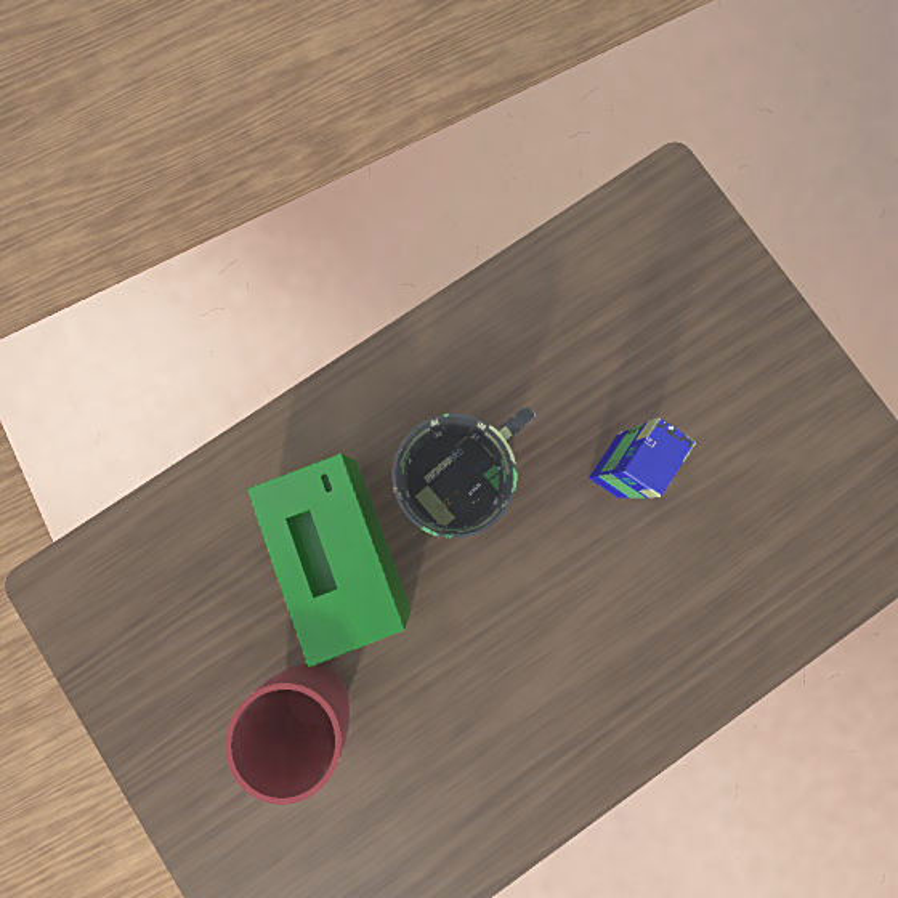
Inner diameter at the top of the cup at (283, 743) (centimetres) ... 6 cm
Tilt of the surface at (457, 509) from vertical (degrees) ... 90 degrees
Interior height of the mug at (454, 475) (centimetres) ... 6 cm
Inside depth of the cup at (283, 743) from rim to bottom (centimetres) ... 7 cm
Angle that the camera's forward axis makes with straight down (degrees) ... 6 degrees
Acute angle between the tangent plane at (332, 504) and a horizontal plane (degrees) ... 0 degrees
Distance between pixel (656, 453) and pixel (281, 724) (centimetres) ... 30 cm
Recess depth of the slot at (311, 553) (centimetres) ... 2 cm
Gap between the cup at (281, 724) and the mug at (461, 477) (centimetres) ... 11 cm
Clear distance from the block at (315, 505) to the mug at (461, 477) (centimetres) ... 2 cm
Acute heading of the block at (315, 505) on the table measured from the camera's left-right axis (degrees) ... 69 degrees
